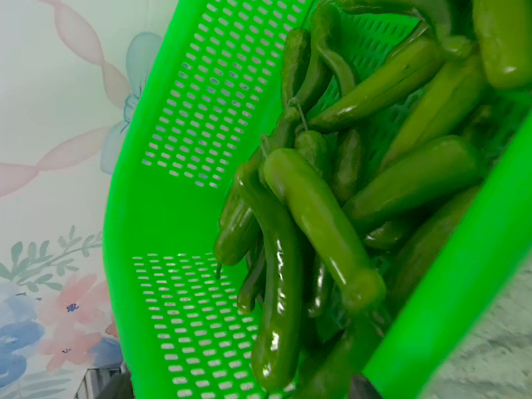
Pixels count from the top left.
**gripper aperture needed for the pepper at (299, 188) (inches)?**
0.7

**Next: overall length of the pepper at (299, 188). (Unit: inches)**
3.0

